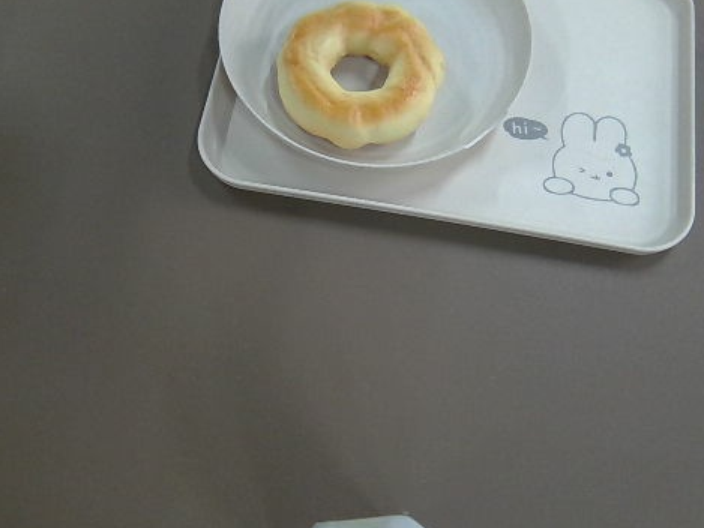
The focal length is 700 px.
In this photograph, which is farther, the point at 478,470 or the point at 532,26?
the point at 532,26

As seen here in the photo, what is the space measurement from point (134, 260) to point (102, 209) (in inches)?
1.58

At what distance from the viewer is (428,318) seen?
1.334 feet

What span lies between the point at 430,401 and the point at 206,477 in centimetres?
12.9

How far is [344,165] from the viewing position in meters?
0.420

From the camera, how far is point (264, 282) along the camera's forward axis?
1.346ft

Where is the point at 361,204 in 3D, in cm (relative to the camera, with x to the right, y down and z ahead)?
(0.5, -3.5, 41.9)

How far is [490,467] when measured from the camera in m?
0.376

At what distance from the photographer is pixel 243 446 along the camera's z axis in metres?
0.373

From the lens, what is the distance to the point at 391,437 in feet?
1.245

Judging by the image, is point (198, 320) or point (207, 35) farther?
point (207, 35)

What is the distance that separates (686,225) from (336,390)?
231 mm

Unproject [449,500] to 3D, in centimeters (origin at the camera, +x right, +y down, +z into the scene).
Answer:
(5.2, 12.6, 36.8)

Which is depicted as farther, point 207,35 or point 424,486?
point 207,35

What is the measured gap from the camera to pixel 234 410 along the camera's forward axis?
381 mm

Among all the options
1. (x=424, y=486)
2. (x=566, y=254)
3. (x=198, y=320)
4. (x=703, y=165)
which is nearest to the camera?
(x=424, y=486)

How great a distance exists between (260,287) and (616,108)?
260 millimetres

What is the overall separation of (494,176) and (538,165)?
0.097 feet

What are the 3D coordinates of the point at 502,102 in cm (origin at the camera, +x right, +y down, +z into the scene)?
(9.5, -10.2, 44.9)

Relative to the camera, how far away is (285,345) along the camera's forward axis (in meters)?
0.396

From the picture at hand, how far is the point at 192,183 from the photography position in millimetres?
433

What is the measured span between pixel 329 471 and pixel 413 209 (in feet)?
0.525

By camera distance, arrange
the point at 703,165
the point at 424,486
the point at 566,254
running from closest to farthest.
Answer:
the point at 424,486 < the point at 566,254 < the point at 703,165
